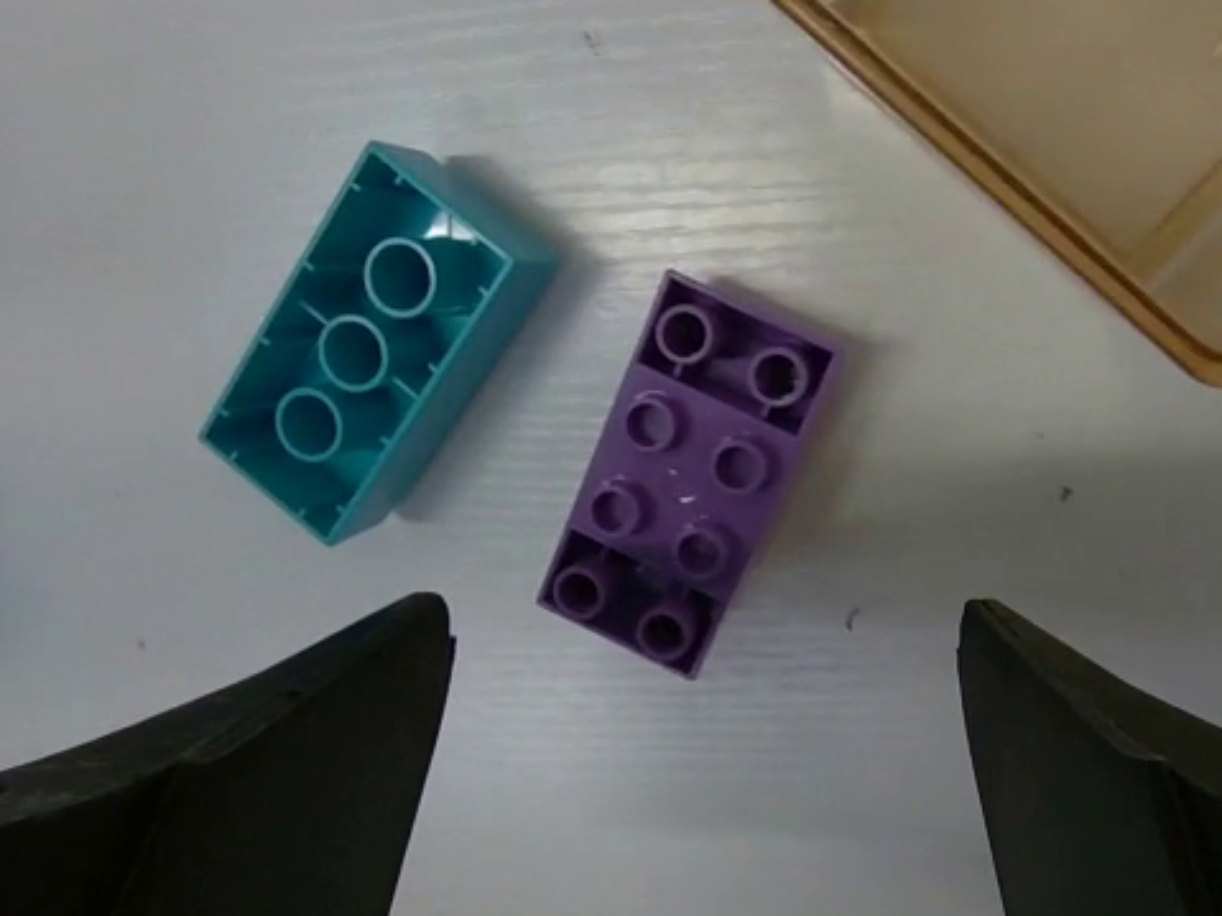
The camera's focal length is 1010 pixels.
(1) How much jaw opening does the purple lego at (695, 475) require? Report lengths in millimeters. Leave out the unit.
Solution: 32
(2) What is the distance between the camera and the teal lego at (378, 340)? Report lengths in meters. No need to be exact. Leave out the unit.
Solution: 0.17
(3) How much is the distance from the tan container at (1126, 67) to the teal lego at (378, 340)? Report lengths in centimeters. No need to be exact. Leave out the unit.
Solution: 13
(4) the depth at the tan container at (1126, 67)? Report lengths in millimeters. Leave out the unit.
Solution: 156
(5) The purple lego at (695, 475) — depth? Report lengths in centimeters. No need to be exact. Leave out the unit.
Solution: 17
